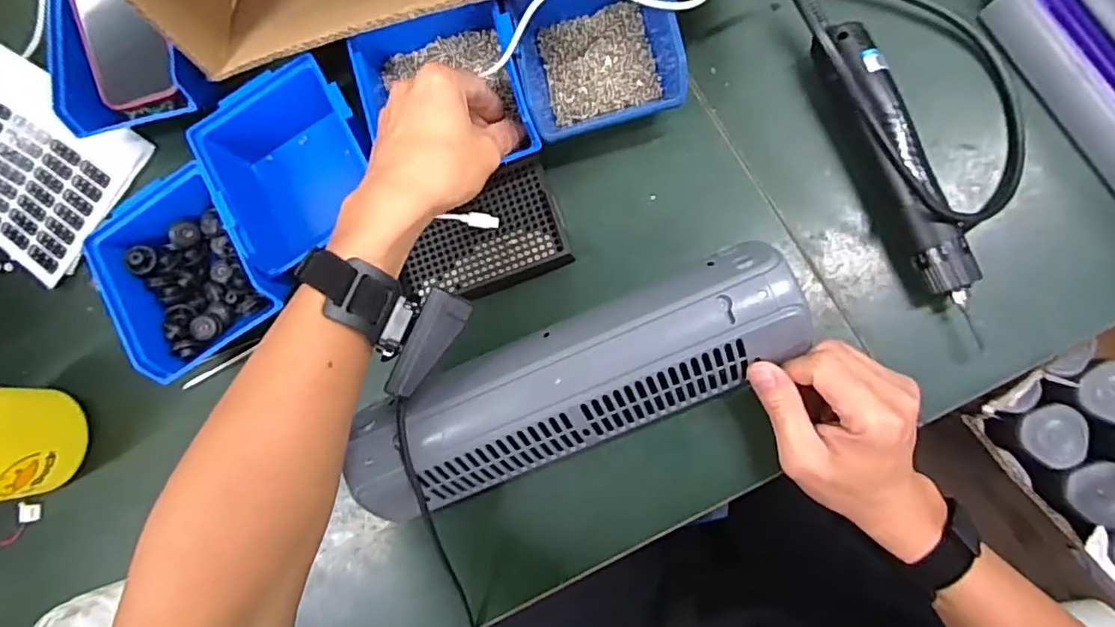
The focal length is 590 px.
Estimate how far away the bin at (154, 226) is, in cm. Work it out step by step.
Opposite edges: (126, 201), (224, 348)
Physical size across the view ≈ 14.2 cm
Size in pixels = √((224 - 126)² + (348 - 201)²) = 177 px
Distance = focal length · physical size / size in pixels = 590 · 14.2 / 177 = 47.3 cm
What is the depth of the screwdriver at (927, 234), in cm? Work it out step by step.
Opposite edges: (822, 20), (982, 347)
Physical size across the view ≈ 24.7 cm
Size in pixels = √((982 - 822)² + (347 - 20)²) = 364 px
Distance = focal length · physical size / size in pixels = 590 · 24.7 / 364 = 40.0 cm
